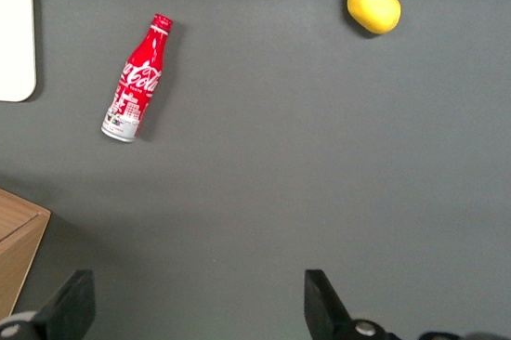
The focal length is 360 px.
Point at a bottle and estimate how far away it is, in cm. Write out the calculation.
Pixel: (142, 71)
Opposite edges: (116, 138), (164, 16)
Apparent span = sqrt((164 - 116)^2 + (138 - 16)^2) = 131 px
Physical span: about 18.8 cm
Distance from the camera = focal length * physical span / apparent span = 360 * 18.8 / 131 = 51.7 cm
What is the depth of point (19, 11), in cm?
53.1
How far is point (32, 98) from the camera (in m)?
0.561
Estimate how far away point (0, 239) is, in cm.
49.5
